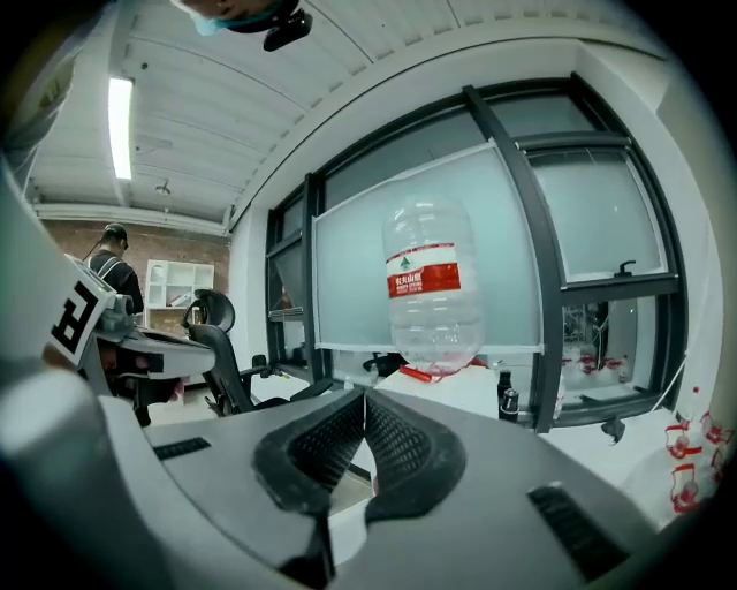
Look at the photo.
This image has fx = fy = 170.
<question>What's the z-distance of point x=480, y=436 from the camera?
(a) 1.3 inches
(b) 3.2 inches
(c) 0.8 inches
(d) 2.0 inches</question>
<answer>(d)</answer>
<question>Is point x=265, y=182 more in the foreground than point x=416, y=261?
(a) Yes
(b) No</question>
<answer>(b)</answer>
<question>Tell me how far into the scene point x=318, y=319 sits, measured from the camera.
(a) 59.6 inches
(b) 35.4 inches
(c) 21.1 inches
(d) 12.5 inches</question>
<answer>(a)</answer>
<question>Is the gap between the camera and point x=447, y=294 smaller than 20 inches?
(a) Yes
(b) No</question>
<answer>(a)</answer>
<question>Give me the range from the camera to point x=264, y=317.
(a) 133.6 inches
(b) 77.4 inches</question>
<answer>(b)</answer>
<question>Please tell me the depth of point x=337, y=460 as seen from the camera.
(a) 1.3 inches
(b) 4.7 inches
(c) 2.0 inches
(d) 3.0 inches</question>
<answer>(d)</answer>
